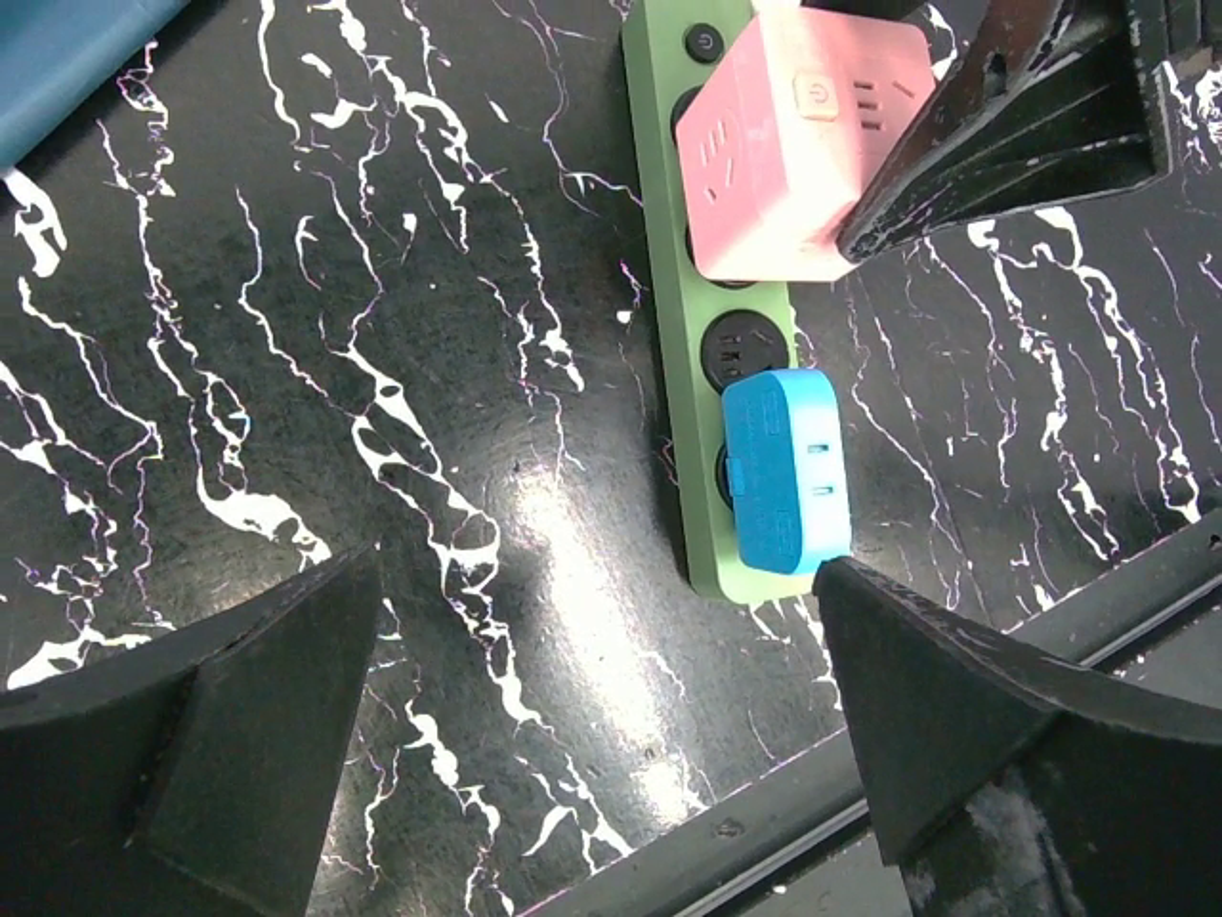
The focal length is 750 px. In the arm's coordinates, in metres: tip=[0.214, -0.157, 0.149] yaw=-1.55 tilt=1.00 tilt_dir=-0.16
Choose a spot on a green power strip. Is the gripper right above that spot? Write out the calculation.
Green power strip: pixel (663, 71)
Spot straight below the gripper: (507, 552)
Error right in the picture ~ 0.051 m
Error up in the picture ~ 0.185 m
Picture right, in the arm's axes = (cos(yaw), sin(yaw)) = (cos(-1.55), sin(-1.55)) = (0.021, -1.000)
Picture up, in the arm's axes = (-sin(yaw), cos(yaw)) = (1.000, 0.021)
Move = error right * picture right + error up * picture up = 0.051 * (0.021, -1.000) + 0.185 * (1.000, 0.021) = (0.186, -0.047) m
Target = tip + move = (0.214, -0.157) + (0.186, -0.047) = (0.400, -0.204) m
Distance to move = sqrt(0.186**2 + (-0.047)**2) = 0.192 m
Lined up (within 0.02 m)? 0.192 >= 0.02, so no
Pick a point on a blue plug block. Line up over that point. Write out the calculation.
Blue plug block: pixel (783, 415)
Spot straight below the gripper: (507, 552)
Error right in the picture ~ 0.071 m
Error up in the picture ~ 0.043 m
Picture right, in the arm's axes = (cos(yaw), sin(yaw)) = (cos(-1.55), sin(-1.55)) = (0.021, -1.000)
Picture up, in the arm's axes = (-sin(yaw), cos(yaw)) = (1.000, 0.021)
Move = error right * picture right + error up * picture up = 0.071 * (0.021, -1.000) + 0.043 * (1.000, 0.021) = (0.044, -0.070) m
Target = tip + move = (0.214, -0.157) + (0.044, -0.070) = (0.258, -0.227) m
Distance to move = sqrt(0.044**2 + (-0.070)**2) = 0.083 m
Lined up before moving (within 0.02 m)? 0.083 >= 0.02, so no
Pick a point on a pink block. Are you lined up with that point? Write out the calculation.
Pink block: pixel (816, 90)
Spot straight below the gripper: (507, 552)
Error right in the picture ~ 0.066 m
Error up in the picture ~ 0.129 m
Picture right, in the arm's axes = (cos(yaw), sin(yaw)) = (cos(-1.55), sin(-1.55)) = (0.021, -1.000)
Picture up, in the arm's axes = (-sin(yaw), cos(yaw)) = (1.000, 0.021)
Move = error right * picture right + error up * picture up = 0.066 * (0.021, -1.000) + 0.129 * (1.000, 0.021) = (0.130, -0.063) m
Target = tip + move = (0.214, -0.157) + (0.130, -0.063) = (0.344, -0.220) m
Distance to move = sqrt(0.130**2 + (-0.063)**2) = 0.144 m
Lined up (within 0.02 m)? 0.144 >= 0.02, so no
